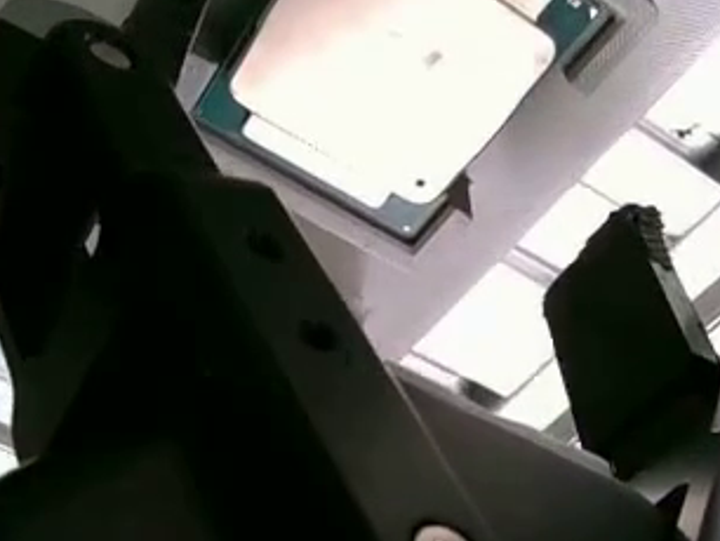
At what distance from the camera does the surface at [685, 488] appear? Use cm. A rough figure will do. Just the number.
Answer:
11
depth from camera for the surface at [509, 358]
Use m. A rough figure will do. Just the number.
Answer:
0.22
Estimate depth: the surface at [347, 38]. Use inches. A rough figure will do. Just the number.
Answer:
6
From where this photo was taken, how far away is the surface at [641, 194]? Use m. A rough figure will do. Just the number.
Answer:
0.19
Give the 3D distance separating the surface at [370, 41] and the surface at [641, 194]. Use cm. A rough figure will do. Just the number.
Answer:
7
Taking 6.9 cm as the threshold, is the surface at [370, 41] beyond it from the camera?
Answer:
Yes
